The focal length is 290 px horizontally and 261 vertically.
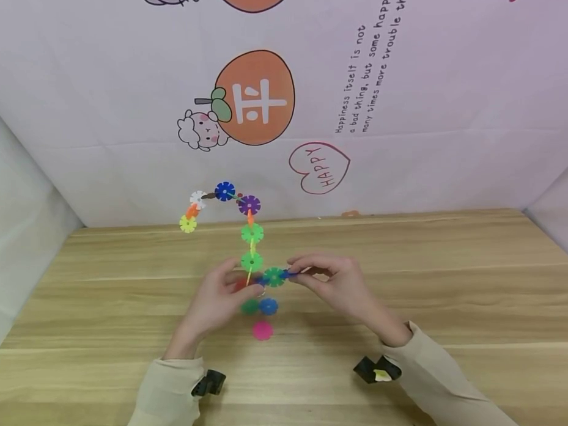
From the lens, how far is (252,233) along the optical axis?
0.411m

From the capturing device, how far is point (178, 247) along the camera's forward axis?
585 mm

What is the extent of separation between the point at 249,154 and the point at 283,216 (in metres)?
0.195

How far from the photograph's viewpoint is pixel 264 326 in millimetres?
480

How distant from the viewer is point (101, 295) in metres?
0.505

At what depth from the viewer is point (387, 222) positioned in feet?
2.145

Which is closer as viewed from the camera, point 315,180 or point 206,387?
point 206,387

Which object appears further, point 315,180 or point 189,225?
point 315,180

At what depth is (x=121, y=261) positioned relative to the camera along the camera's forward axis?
56.0 centimetres

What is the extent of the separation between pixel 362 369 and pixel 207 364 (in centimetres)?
21.9

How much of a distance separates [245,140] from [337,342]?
39.3 centimetres

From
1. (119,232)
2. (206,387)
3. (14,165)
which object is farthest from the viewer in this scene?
(119,232)

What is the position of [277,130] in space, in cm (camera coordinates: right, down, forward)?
(-1.1, -15.4, 49.2)

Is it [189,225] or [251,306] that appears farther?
[251,306]

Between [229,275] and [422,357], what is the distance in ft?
0.809

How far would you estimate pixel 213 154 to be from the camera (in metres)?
0.515

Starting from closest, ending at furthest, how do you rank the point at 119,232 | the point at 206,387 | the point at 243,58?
1. the point at 206,387
2. the point at 243,58
3. the point at 119,232

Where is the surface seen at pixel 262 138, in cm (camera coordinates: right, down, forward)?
(-3.7, -14.2, 50.0)

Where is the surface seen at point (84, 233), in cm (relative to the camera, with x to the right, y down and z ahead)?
(-45.4, 5.3, 60.5)

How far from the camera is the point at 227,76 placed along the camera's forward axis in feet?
1.355

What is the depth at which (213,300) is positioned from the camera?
35.8cm

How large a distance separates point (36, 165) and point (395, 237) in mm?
720

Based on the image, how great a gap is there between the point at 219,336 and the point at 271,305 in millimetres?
103
